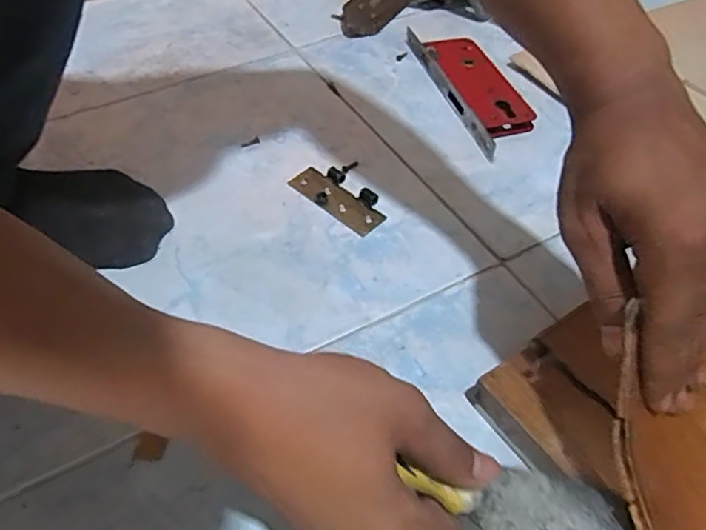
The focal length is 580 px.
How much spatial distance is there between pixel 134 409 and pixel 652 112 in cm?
26.8

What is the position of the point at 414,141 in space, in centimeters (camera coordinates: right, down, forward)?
(6.1, -12.3, 58.0)

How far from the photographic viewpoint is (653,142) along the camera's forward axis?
0.895ft

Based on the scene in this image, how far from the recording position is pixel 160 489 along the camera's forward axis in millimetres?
354

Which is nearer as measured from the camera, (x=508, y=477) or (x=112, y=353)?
(x=112, y=353)

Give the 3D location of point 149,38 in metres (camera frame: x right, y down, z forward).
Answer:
(-0.256, -0.285, 0.735)

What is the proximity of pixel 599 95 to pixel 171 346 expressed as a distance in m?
0.233

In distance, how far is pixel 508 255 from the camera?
0.477m

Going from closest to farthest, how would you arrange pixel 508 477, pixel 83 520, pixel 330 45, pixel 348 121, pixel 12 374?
pixel 12 374, pixel 508 477, pixel 83 520, pixel 348 121, pixel 330 45

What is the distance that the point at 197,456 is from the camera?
0.367 metres

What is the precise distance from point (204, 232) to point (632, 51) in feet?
1.165

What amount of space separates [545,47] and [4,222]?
0.884ft

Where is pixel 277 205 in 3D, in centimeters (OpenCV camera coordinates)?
(-6.7, -5.3, 51.8)

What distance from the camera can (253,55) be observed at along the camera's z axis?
69.8cm

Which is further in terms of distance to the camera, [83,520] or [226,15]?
[226,15]

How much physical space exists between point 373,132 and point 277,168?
0.353 feet

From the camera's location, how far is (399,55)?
67.5 centimetres

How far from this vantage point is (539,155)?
0.560 metres

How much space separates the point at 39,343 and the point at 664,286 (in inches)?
10.18

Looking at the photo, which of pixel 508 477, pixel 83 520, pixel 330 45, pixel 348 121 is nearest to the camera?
pixel 508 477

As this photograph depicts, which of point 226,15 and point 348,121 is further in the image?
point 226,15

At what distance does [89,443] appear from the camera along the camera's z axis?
37.2cm

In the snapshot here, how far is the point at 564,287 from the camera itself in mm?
454
